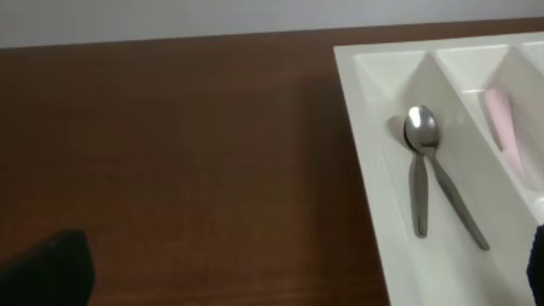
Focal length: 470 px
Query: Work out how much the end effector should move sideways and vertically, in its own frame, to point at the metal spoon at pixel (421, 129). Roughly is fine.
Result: It's 9 centimetres right and 13 centimetres down.
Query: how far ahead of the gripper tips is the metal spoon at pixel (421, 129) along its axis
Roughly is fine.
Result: 26 centimetres ahead.
